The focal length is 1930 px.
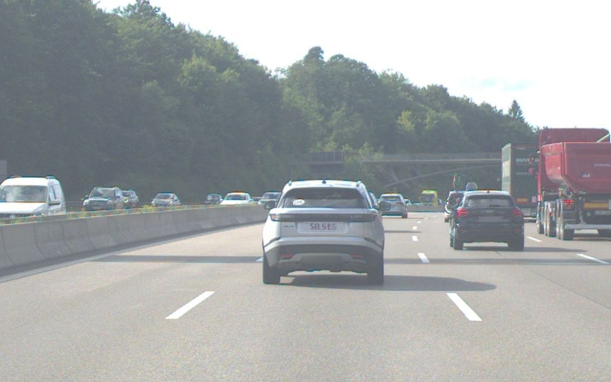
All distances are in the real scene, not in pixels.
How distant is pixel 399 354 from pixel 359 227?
10.7 meters

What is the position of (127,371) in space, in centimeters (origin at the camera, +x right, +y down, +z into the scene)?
(-146, 148, 1599)

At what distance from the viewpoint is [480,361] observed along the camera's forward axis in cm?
1699

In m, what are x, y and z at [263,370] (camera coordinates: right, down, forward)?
(-0.35, 1.49, 16.10)

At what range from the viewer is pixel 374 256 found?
28.5 metres

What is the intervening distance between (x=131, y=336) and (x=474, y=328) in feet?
12.6

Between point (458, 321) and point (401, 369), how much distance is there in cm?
582

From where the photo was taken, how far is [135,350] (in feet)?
58.8

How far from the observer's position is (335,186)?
28694 mm

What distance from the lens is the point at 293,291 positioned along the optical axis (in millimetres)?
28246

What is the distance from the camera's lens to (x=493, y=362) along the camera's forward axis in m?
17.0

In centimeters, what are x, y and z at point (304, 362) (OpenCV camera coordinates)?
(-1, 149, 1691)

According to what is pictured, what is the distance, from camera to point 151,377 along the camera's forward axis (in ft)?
50.8

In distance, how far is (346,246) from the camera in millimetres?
28359

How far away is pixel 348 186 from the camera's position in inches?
1131
